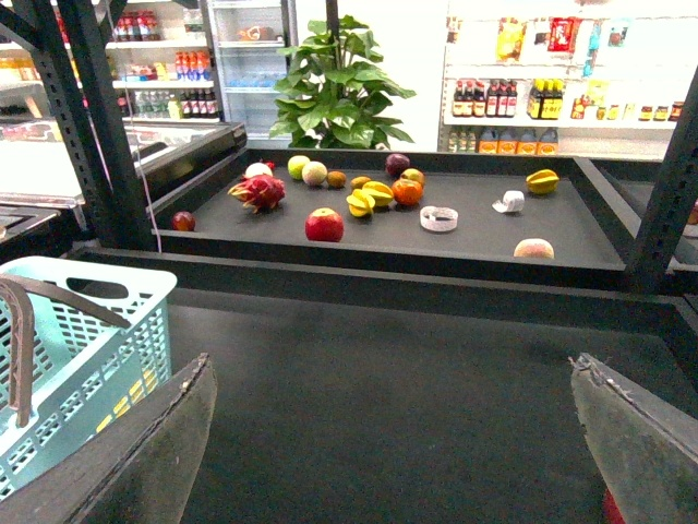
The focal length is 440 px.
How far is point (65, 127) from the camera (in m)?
0.819
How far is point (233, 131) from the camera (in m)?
1.643
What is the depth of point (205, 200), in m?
1.286
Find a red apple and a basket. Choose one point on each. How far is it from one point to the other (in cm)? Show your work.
Red apple: at (323, 223), depth ≈ 102.8 cm
Basket: at (95, 368), depth ≈ 45.6 cm
Gap across the image ≈ 29.5 cm
Depth gap = 102.8 - 45.6 = 57.2 cm
Total distance = sqrt(gap across the image^2 + depth gap^2) = sqrt(29.5^2 + 57.2^2) = 64.4 cm
